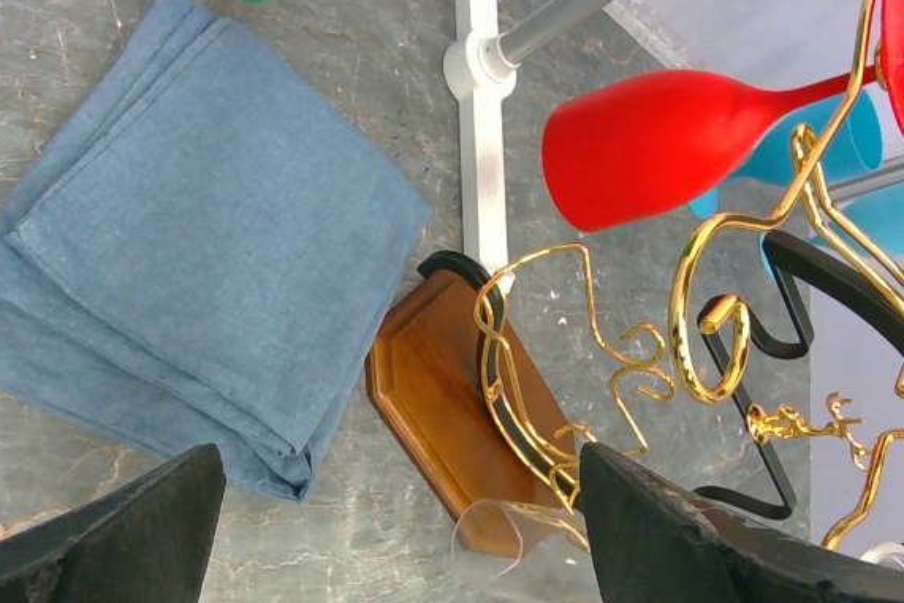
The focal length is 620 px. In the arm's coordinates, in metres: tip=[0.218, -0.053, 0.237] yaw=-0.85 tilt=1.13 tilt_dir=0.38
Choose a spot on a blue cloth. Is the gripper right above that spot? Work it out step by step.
Blue cloth: at (181, 287)
Spot straight below the gripper: (160, 461)
Gap right in the picture ≈ 0.002 m
Gap up in the picture ≈ 0.093 m
Picture right, in the arm's axes = (cos(yaw), sin(yaw)) = (cos(-0.85), sin(-0.85)) = (0.660, -0.751)
Picture up, in the arm's axes = (-sin(yaw), cos(yaw)) = (0.751, 0.660)
Move = gap right × picture right + gap up × picture up = 0.002 × (0.660, -0.751) + 0.093 × (0.751, 0.660) = (0.071, 0.060) m
Goal = tip + move = (0.218, -0.053) + (0.071, 0.060) = (0.289, 0.007) m
Distance to move = √(0.071² + 0.060²) = 0.093 m
Lined up (within 0.02 m)? 0.093 ≥ 0.02, so no
